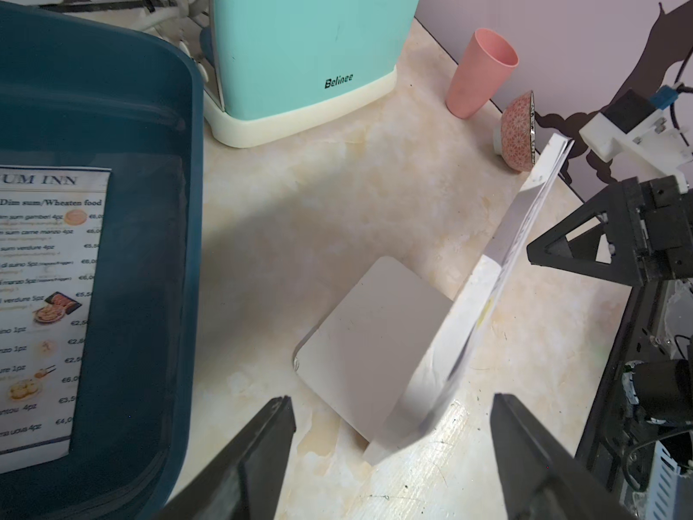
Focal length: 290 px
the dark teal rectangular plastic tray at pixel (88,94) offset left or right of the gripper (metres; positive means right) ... -0.26
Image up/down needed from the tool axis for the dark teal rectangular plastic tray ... up
